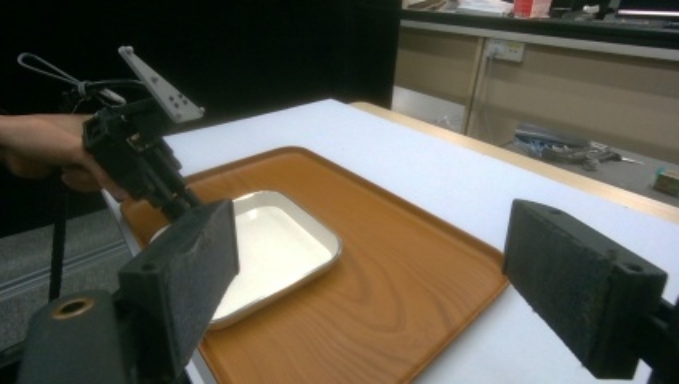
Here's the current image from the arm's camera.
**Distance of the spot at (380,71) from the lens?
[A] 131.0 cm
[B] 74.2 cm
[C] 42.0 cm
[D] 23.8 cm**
A

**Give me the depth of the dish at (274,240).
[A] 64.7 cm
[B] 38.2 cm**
B

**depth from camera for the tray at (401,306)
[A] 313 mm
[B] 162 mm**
A

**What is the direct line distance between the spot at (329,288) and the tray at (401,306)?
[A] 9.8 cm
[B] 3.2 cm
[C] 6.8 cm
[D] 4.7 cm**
C

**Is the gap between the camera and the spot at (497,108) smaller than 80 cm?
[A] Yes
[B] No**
B

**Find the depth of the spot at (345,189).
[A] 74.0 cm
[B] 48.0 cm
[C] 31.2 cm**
B

